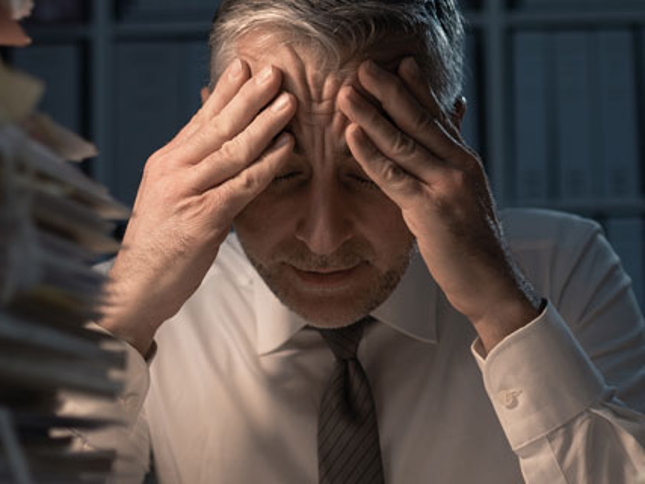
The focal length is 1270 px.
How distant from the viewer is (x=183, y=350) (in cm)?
194

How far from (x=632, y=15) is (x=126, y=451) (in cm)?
206

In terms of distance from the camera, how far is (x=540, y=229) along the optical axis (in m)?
2.06

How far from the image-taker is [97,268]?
63 centimetres

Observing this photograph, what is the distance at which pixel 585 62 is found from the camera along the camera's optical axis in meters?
3.10

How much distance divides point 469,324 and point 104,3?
1668 millimetres

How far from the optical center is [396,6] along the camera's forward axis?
1.51 m

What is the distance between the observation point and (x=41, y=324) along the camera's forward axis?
54cm

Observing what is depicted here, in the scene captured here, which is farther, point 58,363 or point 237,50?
point 237,50

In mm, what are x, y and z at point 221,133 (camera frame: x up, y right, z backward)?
(122, -115, -1432)

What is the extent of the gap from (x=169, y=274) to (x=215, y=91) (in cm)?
22

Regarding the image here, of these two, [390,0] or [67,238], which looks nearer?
[67,238]

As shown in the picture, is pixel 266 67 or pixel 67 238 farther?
pixel 266 67

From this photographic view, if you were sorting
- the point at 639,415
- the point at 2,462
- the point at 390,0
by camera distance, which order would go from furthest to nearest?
the point at 390,0, the point at 639,415, the point at 2,462

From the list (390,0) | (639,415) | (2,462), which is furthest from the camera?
(390,0)

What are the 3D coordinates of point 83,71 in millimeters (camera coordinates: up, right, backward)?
(429, -603, -3191)

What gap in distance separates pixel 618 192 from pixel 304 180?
178 cm

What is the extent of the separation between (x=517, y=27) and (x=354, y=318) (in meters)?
1.68

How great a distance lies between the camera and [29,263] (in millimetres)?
511

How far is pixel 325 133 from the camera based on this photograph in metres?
1.42

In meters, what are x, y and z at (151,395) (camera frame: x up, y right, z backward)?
(-0.23, -0.26, -1.94)

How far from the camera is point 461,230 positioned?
1340mm

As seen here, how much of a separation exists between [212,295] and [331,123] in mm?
635
